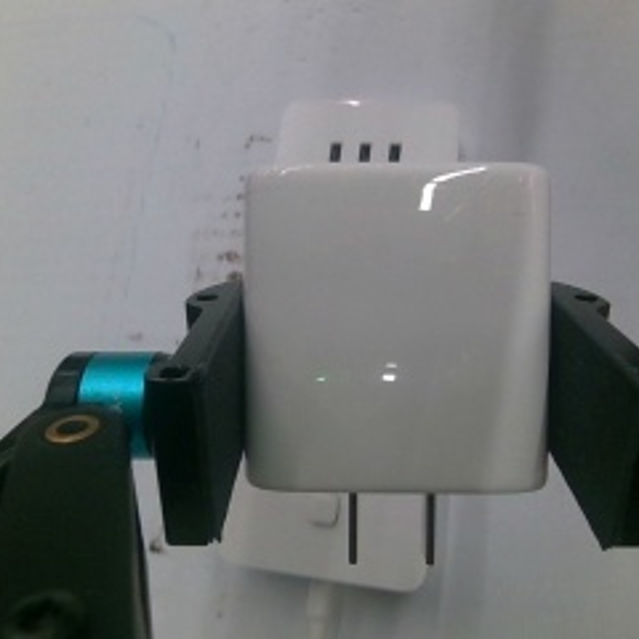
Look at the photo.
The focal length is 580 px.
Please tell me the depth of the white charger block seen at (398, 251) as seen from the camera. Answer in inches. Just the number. 3
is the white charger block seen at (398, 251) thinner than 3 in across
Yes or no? Yes
